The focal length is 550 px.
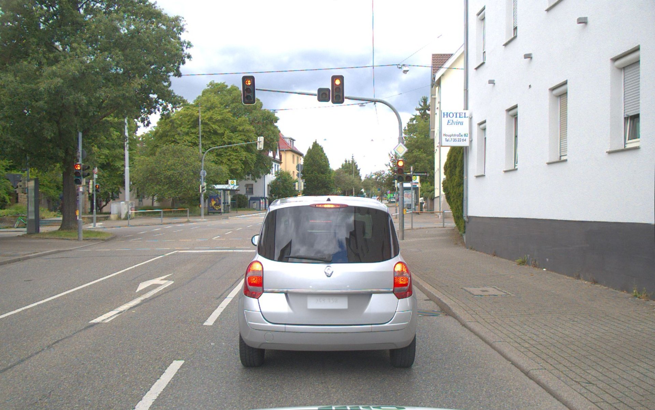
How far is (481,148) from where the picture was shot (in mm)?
15719

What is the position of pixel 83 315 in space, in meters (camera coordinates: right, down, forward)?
(-3.43, 1.49, 7.56)

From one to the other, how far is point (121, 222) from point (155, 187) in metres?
6.71

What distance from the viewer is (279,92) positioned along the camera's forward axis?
21601 millimetres

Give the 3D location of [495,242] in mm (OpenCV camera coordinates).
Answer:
(4223, 996, 14277)

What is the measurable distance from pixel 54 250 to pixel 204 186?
2840 cm

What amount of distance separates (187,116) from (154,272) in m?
53.3

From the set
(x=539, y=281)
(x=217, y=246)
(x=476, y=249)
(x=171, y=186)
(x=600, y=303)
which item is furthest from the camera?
(x=171, y=186)

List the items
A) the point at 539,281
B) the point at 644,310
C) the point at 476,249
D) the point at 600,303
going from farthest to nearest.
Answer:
the point at 476,249
the point at 539,281
the point at 600,303
the point at 644,310

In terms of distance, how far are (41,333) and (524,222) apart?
976cm

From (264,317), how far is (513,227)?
9.64 meters

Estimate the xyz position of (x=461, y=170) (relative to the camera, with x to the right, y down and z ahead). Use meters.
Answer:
(3.99, -0.93, 17.11)

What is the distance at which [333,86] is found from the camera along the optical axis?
2126cm

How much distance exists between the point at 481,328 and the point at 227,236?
19027mm

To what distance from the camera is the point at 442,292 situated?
8793 mm

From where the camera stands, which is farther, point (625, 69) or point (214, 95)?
point (214, 95)

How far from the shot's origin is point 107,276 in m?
11.7

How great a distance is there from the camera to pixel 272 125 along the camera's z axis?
7161 centimetres

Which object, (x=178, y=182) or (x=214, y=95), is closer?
(x=178, y=182)

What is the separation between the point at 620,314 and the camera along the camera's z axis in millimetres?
6988

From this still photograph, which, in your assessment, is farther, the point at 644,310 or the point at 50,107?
the point at 50,107

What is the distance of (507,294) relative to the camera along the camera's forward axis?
8466 mm

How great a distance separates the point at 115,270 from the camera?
1281cm
